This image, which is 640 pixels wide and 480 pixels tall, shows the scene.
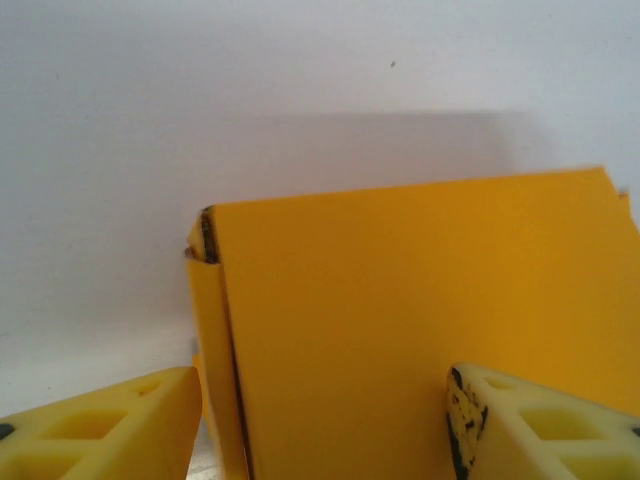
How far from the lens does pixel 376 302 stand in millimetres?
97

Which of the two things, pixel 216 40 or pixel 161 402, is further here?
pixel 216 40

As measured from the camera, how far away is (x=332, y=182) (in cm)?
14.3

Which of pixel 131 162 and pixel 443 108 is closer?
pixel 131 162

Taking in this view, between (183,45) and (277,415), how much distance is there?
11.2 centimetres

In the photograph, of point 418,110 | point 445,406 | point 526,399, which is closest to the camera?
point 526,399

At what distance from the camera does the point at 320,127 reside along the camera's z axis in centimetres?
14.1

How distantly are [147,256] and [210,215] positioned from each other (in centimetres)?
4.3

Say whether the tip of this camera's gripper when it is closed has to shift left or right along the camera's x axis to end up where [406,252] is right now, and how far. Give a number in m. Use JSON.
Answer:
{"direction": "right", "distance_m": 0.021}

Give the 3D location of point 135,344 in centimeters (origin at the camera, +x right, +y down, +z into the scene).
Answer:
(-5.6, 3.2, 12.1)

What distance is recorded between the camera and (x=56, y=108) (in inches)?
4.40

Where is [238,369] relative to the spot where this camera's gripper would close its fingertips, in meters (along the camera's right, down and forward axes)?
(-0.019, -0.006, -0.008)

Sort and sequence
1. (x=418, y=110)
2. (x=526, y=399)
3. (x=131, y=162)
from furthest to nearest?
(x=418, y=110)
(x=131, y=162)
(x=526, y=399)

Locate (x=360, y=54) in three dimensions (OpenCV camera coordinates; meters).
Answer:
(0.016, -0.069, 0.146)

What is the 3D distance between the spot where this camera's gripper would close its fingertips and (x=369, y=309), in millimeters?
21

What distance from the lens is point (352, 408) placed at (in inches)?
3.48

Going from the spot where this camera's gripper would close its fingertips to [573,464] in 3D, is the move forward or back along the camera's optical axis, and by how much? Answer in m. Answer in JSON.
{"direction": "back", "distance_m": 0.036}

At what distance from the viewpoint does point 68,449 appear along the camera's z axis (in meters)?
0.059

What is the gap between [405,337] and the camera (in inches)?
3.79

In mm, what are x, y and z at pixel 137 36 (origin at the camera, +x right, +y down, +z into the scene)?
(-55, -62, 119)

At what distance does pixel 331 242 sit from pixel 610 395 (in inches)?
3.69

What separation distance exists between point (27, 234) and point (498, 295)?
0.438ft

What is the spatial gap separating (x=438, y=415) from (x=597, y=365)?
5.7 cm

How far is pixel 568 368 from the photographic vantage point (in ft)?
0.361

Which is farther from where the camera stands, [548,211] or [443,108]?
[443,108]

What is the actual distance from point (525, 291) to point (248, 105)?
0.104 meters

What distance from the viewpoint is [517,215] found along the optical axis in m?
0.117
